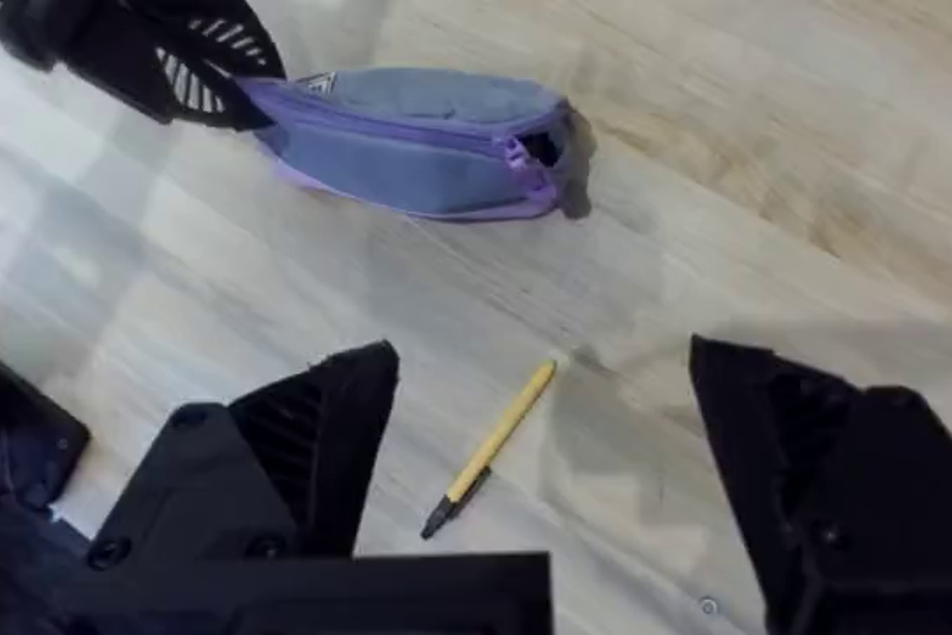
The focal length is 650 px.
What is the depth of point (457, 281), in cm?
44.0
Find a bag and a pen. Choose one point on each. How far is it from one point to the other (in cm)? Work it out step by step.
Bag: at (436, 143), depth ~ 34.7 cm
Pen: at (475, 470), depth ~ 42.5 cm
Gap in the image plane ~ 19.6 cm
Depth gap = 42.5 - 34.7 = 7.8 cm
Distance = sqrt(gap in the image plane**2 + depth gap**2) = sqrt(19.6**2 + 7.8**2) = 21.1 cm
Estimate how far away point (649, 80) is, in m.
0.417
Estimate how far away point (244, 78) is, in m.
0.370
